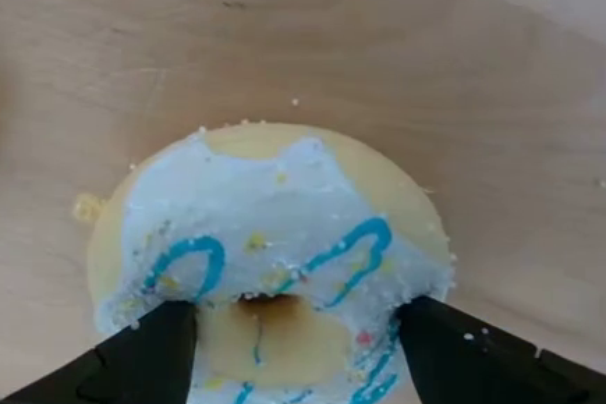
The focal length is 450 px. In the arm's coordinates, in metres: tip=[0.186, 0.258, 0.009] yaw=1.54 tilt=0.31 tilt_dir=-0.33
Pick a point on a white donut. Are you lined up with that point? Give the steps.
White donut: pixel (269, 223)
Spot straight below the gripper: (301, 309)
Offset right in the picture ~ -0.007 m
Offset up in the picture ~ 0.032 m
Picture right, in the arm's axes = (cos(yaw), sin(yaw)) = (cos(1.54), sin(1.54)) = (0.031, 1.000)
Picture up, in the arm's axes = (-sin(yaw), cos(yaw)) = (-1.000, 0.031)
Move = offset right * picture right + offset up * picture up = -0.007 * (0.031, 1.000) + 0.032 * (-1.000, 0.031) = (-0.032, -0.006) m
New position = tip + move = (0.186, 0.258) + (-0.032, -0.006) = (0.154, 0.252) m
Distance to move = sqrt((-0.032)**2 + (-0.006)**2) = 0.033 m
Lined up (within 0.02 m)? 0.033 >= 0.02, so no
